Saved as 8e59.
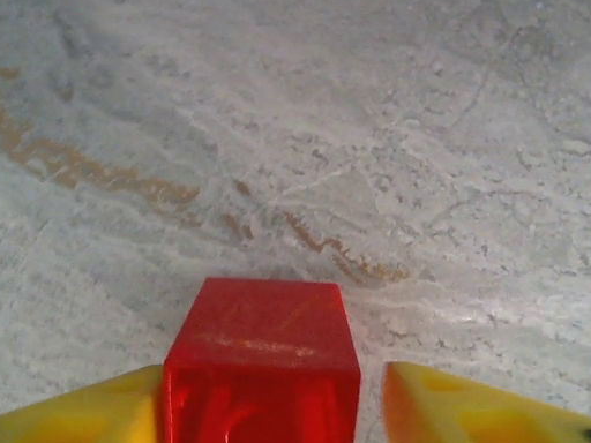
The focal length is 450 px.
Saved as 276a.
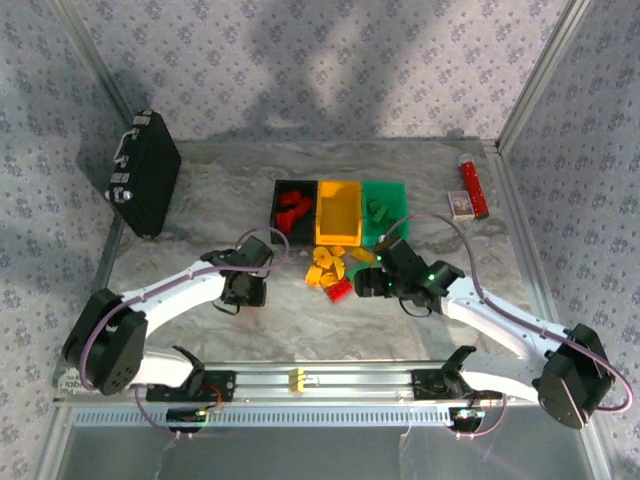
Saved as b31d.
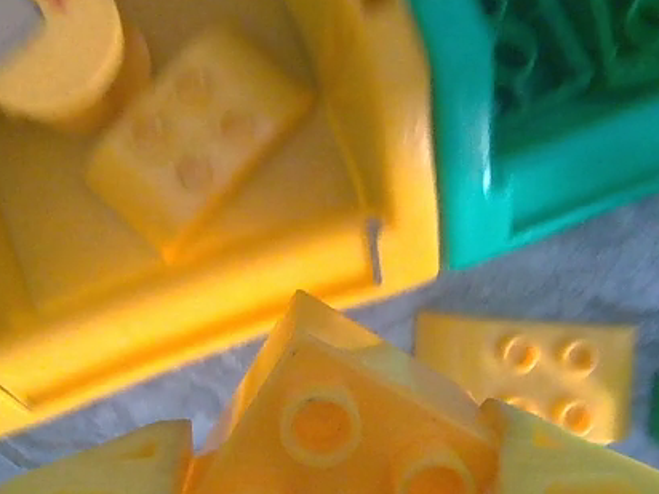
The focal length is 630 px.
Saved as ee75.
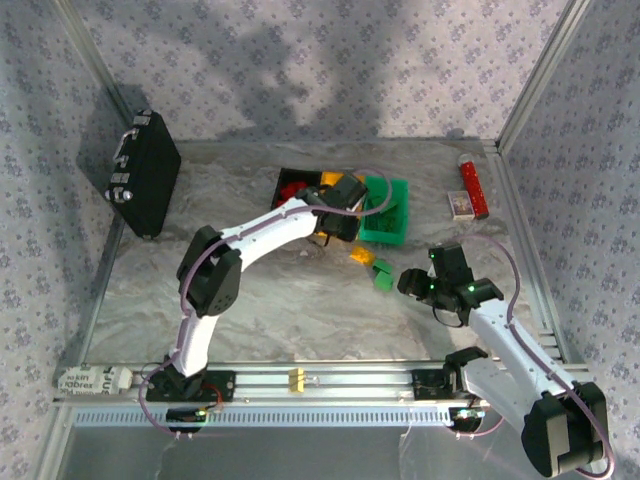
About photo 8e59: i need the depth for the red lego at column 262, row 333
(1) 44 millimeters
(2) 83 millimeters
(2)
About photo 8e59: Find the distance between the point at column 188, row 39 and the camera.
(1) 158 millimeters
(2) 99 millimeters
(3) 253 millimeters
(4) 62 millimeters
(2)
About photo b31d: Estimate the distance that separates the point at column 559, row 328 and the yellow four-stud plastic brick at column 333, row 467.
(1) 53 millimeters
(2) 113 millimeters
(2)
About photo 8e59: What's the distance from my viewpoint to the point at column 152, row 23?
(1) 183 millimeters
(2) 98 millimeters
(2)
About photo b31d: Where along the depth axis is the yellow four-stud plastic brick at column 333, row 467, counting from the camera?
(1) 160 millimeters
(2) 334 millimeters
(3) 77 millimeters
(3)
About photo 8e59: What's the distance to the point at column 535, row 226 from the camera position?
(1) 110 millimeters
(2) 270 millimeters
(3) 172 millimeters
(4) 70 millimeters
(1)
